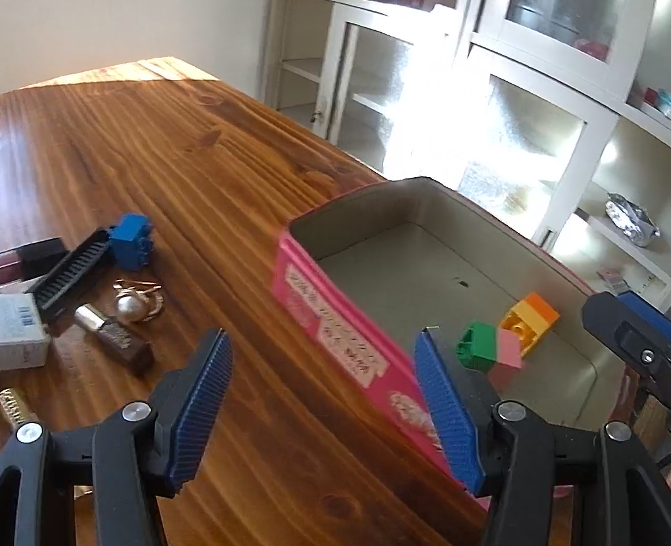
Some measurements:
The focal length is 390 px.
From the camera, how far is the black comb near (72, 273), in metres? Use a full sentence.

The z-distance from the camera to the black comb near (72, 273) is 0.239 metres.

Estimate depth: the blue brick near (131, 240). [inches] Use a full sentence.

From the lens, the blue brick near (131, 240) is about 9.9 inches away.

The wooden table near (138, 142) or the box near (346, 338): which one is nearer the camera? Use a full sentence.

Of the wooden table near (138, 142) and the box near (346, 338), nearest the camera position is the box.

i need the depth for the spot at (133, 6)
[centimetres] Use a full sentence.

The spot at (133, 6) appears at a camera distance of 92.0 centimetres.

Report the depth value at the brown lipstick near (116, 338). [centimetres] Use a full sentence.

The brown lipstick near (116, 338) lies at roughly 20.5 centimetres from the camera.

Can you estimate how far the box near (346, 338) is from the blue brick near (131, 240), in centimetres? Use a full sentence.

The blue brick near (131, 240) and the box near (346, 338) are 16.6 centimetres apart.

